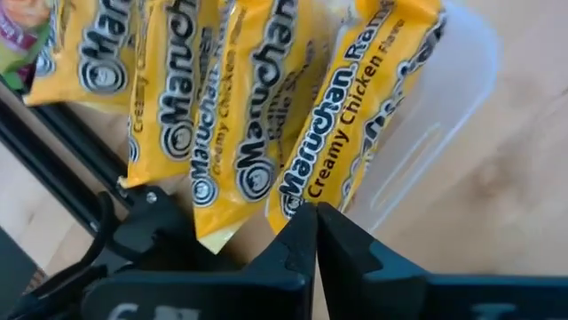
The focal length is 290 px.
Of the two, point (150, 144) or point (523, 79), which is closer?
point (150, 144)

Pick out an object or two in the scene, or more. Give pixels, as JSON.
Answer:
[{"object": "clear bin", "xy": [435, 133]}, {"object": "yellow packets", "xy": [257, 107]}]

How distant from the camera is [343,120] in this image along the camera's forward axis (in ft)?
0.374

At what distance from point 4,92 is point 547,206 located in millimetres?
512

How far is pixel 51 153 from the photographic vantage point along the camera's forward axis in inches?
12.27

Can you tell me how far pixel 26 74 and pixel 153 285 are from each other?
0.362 metres

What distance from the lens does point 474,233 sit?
21.2 cm

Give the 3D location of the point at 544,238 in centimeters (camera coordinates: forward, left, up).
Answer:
(20.0, -18.1, -5.3)

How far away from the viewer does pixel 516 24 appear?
0.596 ft

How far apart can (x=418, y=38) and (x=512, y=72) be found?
129mm

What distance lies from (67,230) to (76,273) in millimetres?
187

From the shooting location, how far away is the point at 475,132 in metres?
0.200

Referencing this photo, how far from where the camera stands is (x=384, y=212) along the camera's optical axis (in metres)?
0.227

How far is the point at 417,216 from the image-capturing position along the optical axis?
8.70 inches

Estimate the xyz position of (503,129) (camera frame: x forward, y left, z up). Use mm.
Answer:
(194, -149, 23)

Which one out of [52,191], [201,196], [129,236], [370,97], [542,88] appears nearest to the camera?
[370,97]

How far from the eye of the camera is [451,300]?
3.5 cm

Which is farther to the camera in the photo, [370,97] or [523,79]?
[523,79]
